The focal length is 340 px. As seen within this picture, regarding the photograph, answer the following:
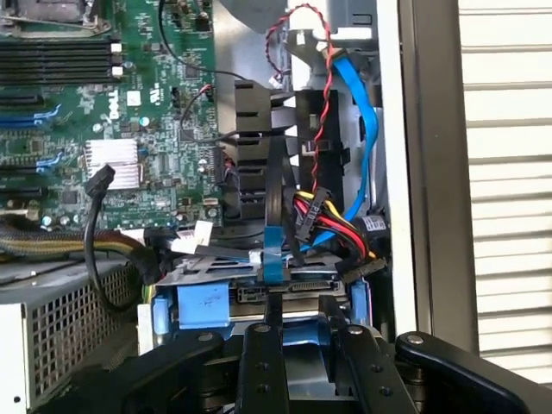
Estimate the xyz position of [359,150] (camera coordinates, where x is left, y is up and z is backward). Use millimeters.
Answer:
(-57, 41, -233)

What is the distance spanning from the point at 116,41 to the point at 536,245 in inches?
18.39

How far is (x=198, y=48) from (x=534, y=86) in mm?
353

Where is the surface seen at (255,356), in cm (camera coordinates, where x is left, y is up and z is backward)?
(0.5, -3.9, -9.0)

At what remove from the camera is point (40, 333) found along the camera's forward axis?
0.172 metres

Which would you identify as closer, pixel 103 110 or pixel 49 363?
pixel 49 363

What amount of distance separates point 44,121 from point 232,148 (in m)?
0.166

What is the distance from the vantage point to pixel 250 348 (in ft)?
0.309

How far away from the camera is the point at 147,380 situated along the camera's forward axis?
0.080m

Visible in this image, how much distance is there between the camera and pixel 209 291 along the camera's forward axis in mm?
178

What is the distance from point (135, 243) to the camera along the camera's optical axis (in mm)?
246

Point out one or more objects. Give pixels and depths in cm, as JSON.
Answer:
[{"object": "disk", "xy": [203, 306], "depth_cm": 17.8}]

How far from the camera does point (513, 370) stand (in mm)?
360

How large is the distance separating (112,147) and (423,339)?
0.291m

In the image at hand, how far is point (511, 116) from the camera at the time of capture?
14.24 inches

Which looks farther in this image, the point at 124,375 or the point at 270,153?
the point at 270,153

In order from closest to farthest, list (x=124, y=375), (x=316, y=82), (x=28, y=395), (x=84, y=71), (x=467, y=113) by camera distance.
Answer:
1. (x=124, y=375)
2. (x=28, y=395)
3. (x=316, y=82)
4. (x=84, y=71)
5. (x=467, y=113)

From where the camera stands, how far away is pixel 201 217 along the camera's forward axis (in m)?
0.316
